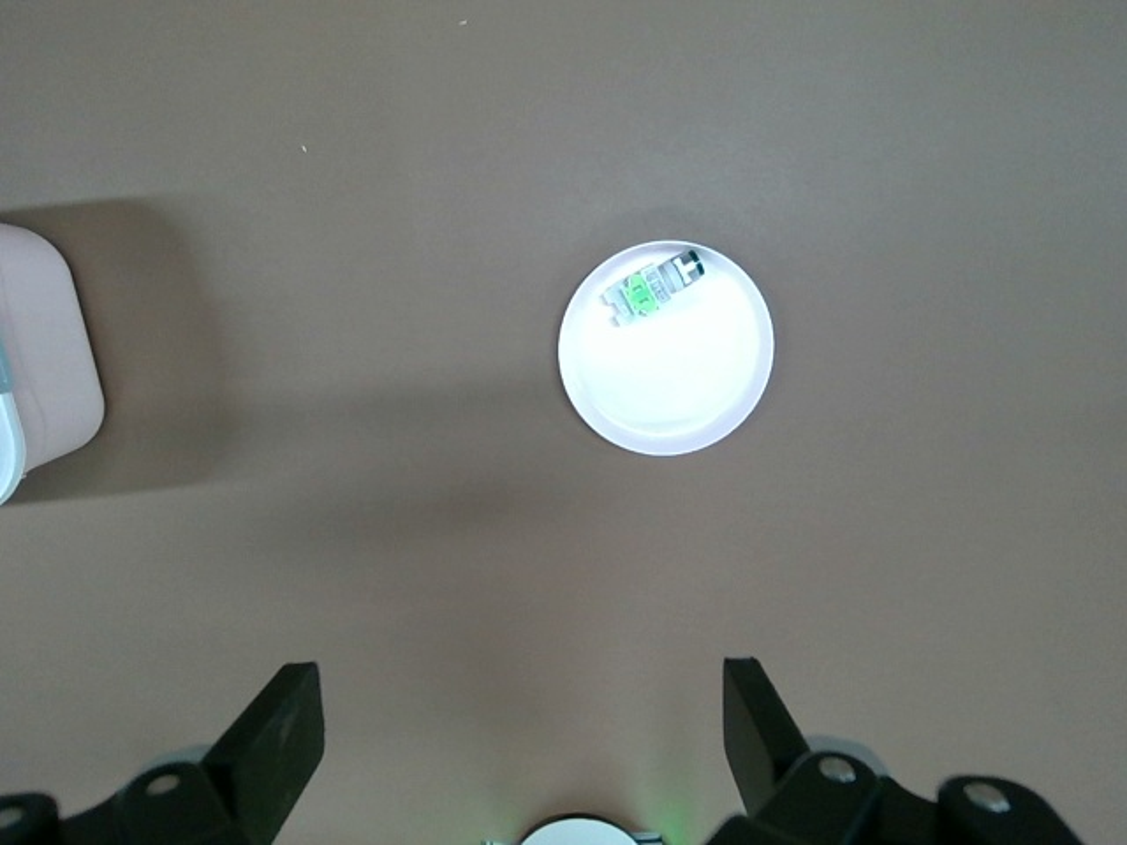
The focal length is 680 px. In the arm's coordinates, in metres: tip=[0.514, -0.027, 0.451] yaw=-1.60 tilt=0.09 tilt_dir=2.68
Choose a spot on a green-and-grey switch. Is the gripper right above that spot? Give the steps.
Green-and-grey switch: at (652, 291)
Where the gripper would land: (569, 394)
Gap right in the picture ≈ 0.069 m
Gap up in the picture ≈ 0.087 m
Picture right, in the arm's axes = (cos(yaw), sin(yaw)) = (cos(-1.60), sin(-1.60)) = (-0.029, -1.000)
Picture up, in the arm's axes = (-sin(yaw), cos(yaw)) = (1.000, -0.029)
Move = gap right × picture right + gap up × picture up = 0.069 × (-0.029, -1.000) + 0.087 × (1.000, -0.029) = (0.085, -0.072) m
Goal = tip + move = (0.514, -0.027) + (0.085, -0.072) = (0.599, -0.099) m
Distance to move = √(0.085² + (-0.072)²) = 0.111 m
Lined up (within 0.02 m)? 0.111 ≥ 0.02, so no
